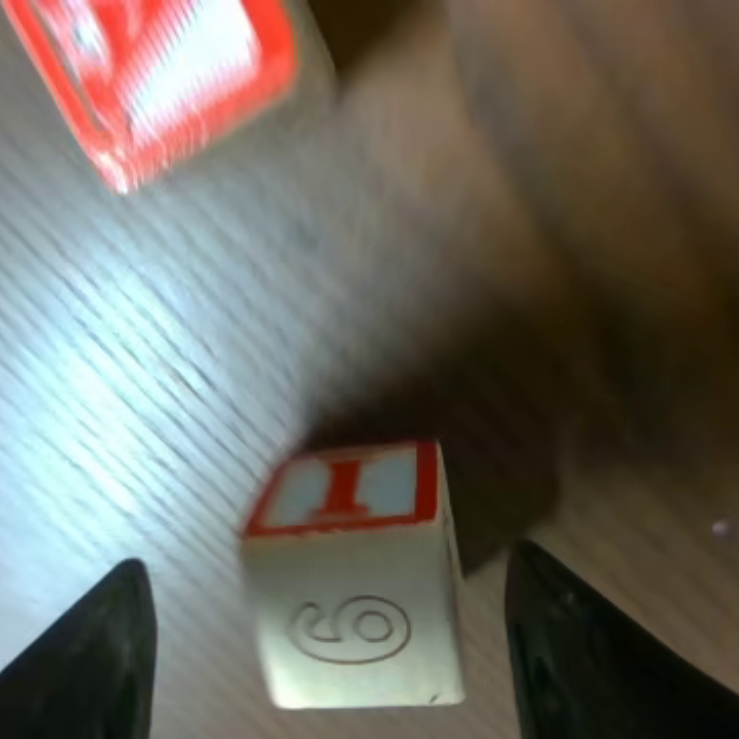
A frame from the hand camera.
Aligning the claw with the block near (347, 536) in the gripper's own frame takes 5mm right and 13mm up.
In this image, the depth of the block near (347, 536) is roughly 90mm.
